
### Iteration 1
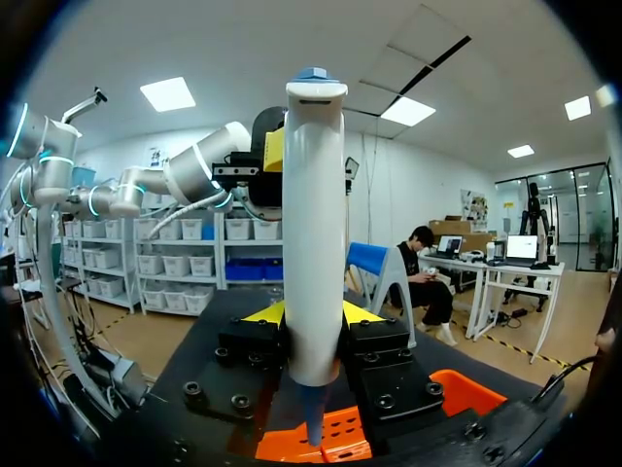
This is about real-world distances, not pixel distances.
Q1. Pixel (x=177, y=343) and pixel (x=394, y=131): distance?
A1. 13.3 ft

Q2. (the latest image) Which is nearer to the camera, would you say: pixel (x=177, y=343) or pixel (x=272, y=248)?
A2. pixel (x=177, y=343)


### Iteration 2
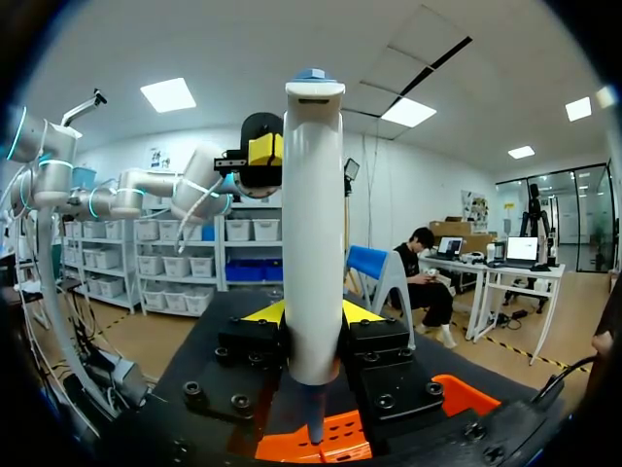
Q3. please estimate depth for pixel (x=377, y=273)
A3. 1.5 ft

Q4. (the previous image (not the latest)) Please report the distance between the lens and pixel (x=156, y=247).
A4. 7.4 ft

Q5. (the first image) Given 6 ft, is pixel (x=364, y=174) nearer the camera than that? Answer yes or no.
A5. no

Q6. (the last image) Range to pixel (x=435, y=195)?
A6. 11.2 ft

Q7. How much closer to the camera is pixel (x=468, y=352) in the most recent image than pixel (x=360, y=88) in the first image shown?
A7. 2.4 ft

